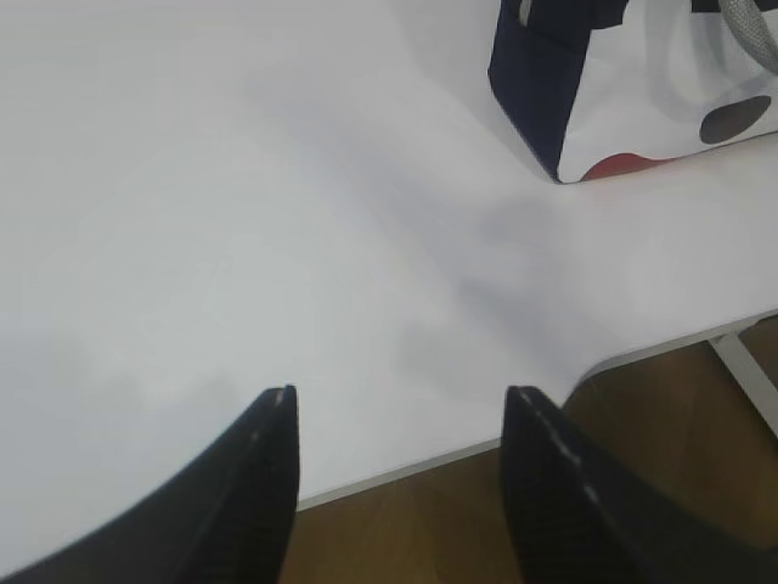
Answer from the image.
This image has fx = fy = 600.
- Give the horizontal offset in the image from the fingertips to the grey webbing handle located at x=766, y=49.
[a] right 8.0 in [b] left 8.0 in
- a
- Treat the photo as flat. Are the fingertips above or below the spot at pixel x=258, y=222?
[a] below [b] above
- a
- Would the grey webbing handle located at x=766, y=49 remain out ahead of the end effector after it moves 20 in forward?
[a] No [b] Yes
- a
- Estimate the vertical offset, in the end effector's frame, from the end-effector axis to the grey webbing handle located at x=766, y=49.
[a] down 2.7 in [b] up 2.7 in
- b
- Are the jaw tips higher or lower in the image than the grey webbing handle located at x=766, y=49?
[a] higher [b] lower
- b
